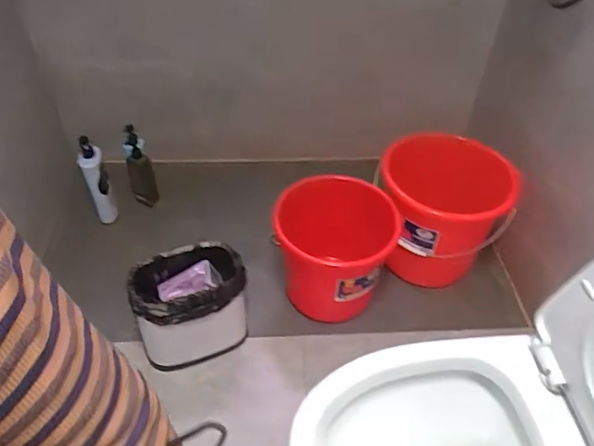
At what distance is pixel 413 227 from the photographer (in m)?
1.321

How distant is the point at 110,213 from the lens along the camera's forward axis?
5.335 feet

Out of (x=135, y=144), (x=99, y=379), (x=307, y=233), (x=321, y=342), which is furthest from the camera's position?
(x=135, y=144)

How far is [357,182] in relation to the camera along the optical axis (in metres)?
1.357

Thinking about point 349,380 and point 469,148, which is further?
point 469,148

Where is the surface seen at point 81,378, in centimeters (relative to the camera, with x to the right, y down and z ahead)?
(-10.9, 7.9, 25.6)

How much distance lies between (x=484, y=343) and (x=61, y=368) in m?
0.838

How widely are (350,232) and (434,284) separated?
0.288 metres

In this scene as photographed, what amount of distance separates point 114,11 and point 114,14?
0.020 m

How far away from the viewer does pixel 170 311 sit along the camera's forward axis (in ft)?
3.765

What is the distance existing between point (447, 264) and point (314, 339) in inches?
16.10

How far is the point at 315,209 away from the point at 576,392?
0.783 meters

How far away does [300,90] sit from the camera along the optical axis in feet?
4.945

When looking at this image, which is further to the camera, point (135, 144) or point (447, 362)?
point (135, 144)

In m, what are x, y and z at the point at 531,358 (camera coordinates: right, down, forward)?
(0.425, 0.245, 0.918)

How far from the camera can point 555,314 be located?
0.874 m

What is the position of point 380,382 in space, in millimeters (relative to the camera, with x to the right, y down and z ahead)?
(150, 287, 917)

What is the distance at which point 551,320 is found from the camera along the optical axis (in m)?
0.886

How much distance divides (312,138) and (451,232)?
668mm

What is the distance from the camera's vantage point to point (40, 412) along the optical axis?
8.91 inches

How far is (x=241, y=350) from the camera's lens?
132.8cm

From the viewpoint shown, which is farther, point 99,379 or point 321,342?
point 321,342

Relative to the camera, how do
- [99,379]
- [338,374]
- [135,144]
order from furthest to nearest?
[135,144] > [338,374] > [99,379]
